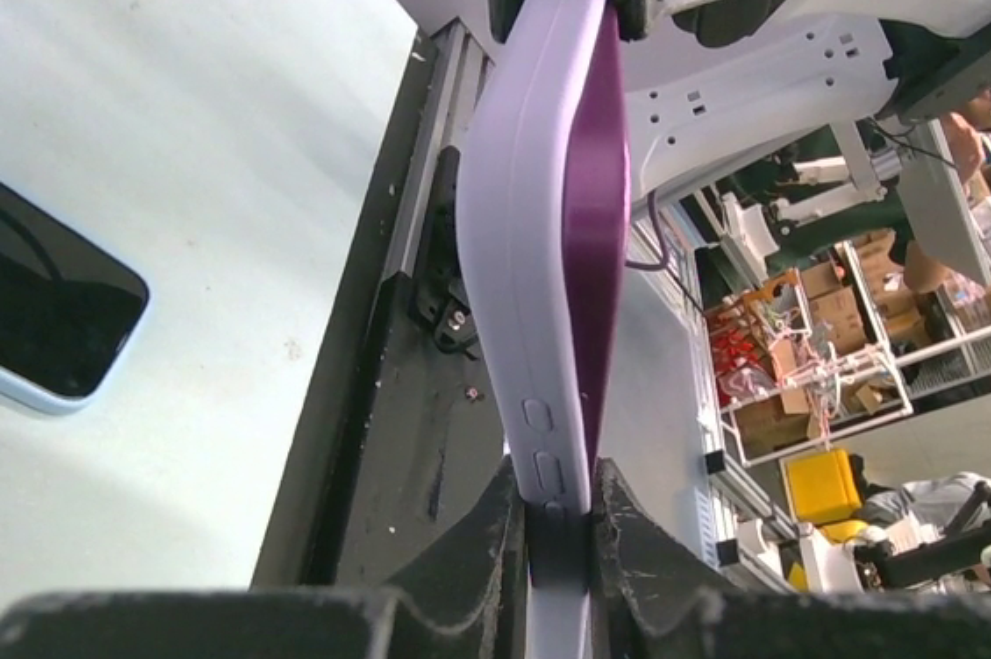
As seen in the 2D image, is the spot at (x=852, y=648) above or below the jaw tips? Below
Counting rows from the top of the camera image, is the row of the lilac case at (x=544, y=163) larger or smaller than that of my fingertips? Smaller
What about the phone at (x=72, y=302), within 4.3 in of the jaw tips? No
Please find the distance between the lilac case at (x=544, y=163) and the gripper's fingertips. 8.0 cm
